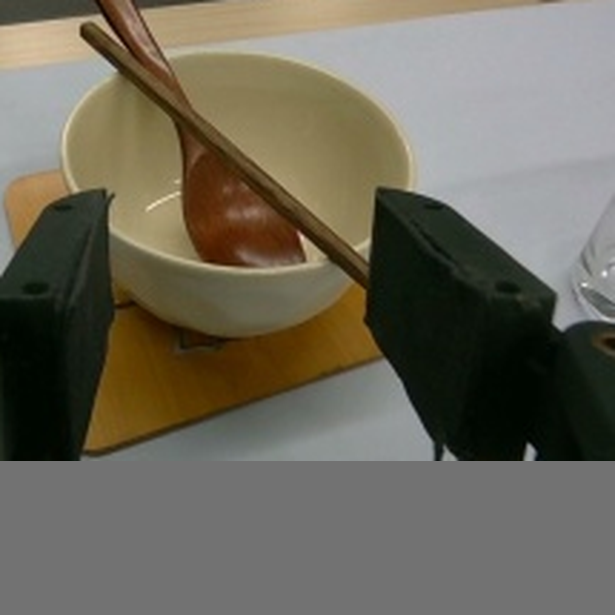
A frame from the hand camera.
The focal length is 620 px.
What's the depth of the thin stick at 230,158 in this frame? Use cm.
roughly 19.7cm

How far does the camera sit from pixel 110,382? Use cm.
roughly 21.3cm

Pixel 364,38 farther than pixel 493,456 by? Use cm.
roughly 34.1cm

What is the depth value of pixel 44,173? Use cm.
roughly 27.9cm

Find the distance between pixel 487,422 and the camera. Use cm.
roughly 8.2cm

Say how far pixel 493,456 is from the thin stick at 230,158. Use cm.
roughly 13.3cm

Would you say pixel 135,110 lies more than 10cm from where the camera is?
yes

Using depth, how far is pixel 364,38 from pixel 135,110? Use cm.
roughly 22.8cm

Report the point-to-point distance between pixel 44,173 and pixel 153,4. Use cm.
roughly 171.4cm

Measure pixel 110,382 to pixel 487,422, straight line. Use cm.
roughly 16.3cm

